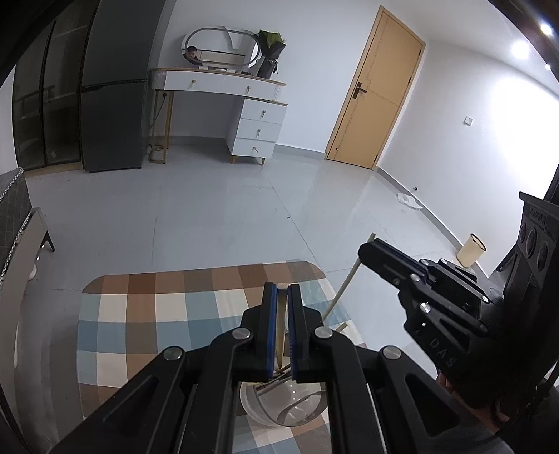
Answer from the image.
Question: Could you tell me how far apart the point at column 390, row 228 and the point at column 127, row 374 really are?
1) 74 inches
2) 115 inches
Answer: 1

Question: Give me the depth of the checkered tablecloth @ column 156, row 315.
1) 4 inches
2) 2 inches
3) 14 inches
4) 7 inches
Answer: 3

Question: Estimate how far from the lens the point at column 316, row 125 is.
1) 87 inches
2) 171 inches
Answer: 1

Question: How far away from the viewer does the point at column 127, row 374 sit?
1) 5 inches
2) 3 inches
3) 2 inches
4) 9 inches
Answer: 4

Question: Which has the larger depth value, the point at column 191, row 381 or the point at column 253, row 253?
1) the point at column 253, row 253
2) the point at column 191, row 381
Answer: 1

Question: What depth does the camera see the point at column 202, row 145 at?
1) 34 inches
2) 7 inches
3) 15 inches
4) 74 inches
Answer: 4

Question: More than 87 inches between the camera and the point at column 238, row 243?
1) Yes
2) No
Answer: 2

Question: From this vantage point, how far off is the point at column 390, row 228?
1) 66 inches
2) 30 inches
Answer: 1

